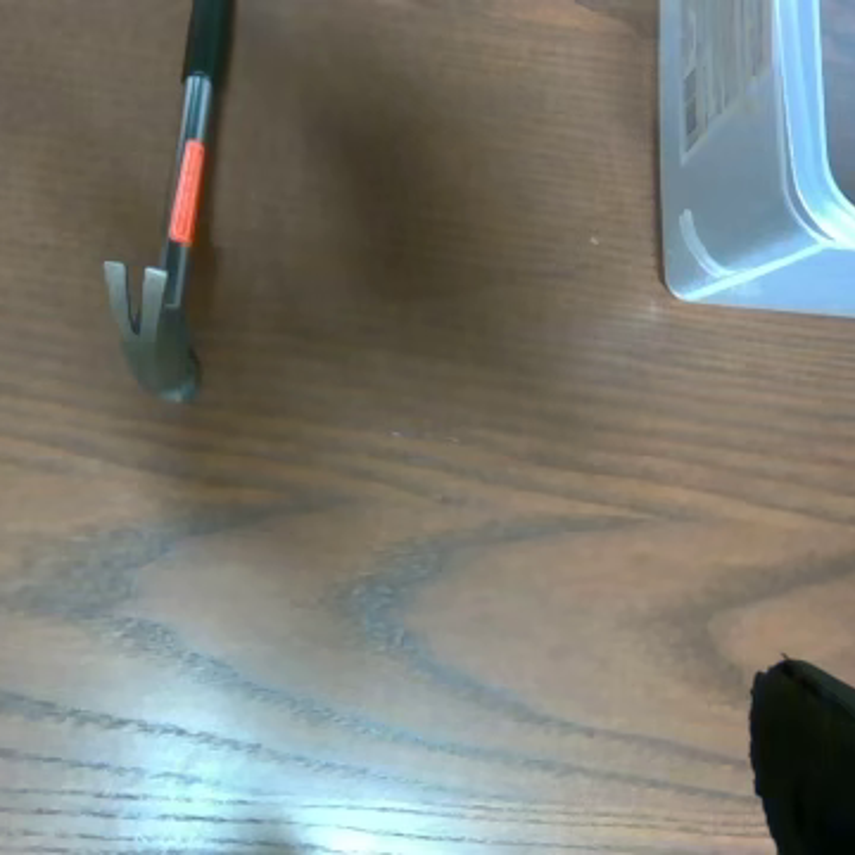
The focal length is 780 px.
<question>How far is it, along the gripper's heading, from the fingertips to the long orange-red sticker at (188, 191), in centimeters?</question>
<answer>17.5 centimeters</answer>
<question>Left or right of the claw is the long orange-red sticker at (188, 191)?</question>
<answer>left</answer>
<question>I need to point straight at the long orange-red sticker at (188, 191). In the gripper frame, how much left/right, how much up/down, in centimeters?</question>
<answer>left by 5.6 centimeters, up by 3.4 centimeters</answer>
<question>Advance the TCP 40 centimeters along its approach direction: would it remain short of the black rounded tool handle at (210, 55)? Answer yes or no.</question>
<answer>no</answer>
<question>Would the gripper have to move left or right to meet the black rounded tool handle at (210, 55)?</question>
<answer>left</answer>
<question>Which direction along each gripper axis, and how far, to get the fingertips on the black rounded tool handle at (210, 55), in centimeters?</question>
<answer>left by 5.3 centimeters, up by 7.1 centimeters, forward by 21.3 centimeters</answer>
